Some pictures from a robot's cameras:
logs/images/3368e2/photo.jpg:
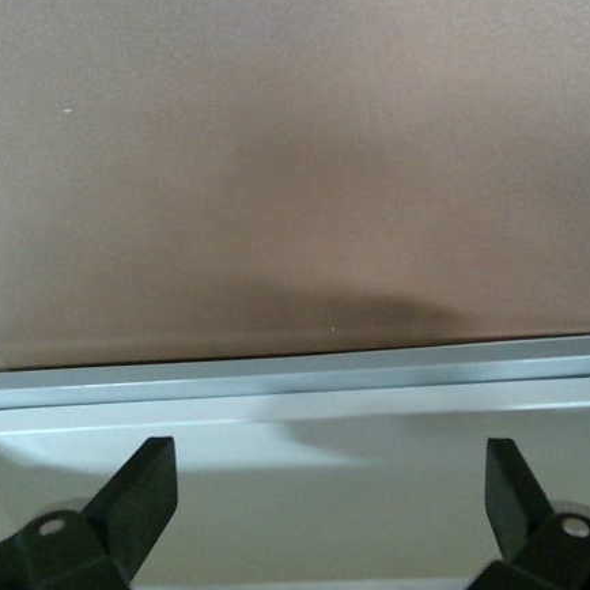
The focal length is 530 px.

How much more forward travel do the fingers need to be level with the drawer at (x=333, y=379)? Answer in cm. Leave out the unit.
1.6

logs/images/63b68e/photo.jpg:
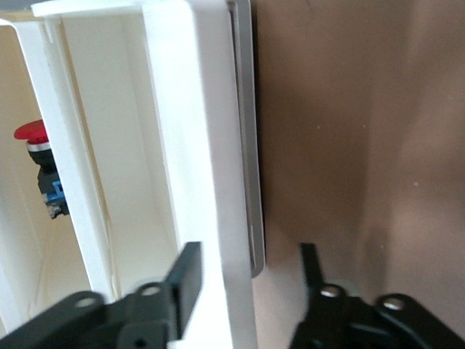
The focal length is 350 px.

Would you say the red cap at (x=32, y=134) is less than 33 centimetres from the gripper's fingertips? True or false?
True

